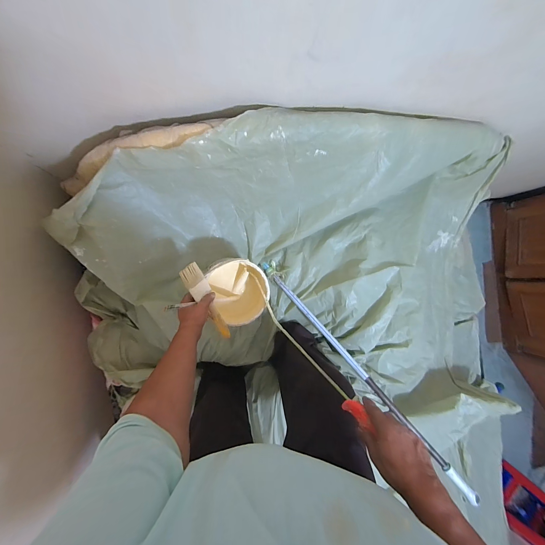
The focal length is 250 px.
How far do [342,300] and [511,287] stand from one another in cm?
180.6

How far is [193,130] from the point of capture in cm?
55.6

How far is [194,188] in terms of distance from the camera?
67.8 cm

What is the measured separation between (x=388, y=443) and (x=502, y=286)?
6.900ft

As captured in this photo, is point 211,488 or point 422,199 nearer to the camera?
point 211,488

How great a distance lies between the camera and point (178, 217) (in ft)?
2.34

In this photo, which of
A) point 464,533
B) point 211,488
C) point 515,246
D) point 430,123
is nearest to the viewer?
point 211,488

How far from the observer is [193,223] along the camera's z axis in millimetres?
738

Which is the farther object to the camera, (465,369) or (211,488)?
(465,369)

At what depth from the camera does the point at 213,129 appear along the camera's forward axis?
21.43 inches

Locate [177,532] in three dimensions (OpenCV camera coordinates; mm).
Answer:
(-71, 194, 188)

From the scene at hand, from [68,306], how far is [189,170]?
661 millimetres

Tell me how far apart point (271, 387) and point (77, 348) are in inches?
27.02

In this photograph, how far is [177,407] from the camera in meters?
0.36

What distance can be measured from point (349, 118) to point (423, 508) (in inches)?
28.28

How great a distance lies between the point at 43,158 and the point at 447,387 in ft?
5.33

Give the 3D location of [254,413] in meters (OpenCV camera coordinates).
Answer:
(-0.065, 0.514, 0.920)

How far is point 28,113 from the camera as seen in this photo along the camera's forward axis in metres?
0.66

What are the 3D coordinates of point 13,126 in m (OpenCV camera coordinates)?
(-0.668, -0.378, 0.651)

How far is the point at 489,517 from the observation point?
1180 millimetres

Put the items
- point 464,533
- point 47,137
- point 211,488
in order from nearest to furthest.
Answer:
point 211,488
point 464,533
point 47,137

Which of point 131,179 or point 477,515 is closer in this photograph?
point 131,179

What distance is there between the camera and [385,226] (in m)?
0.85
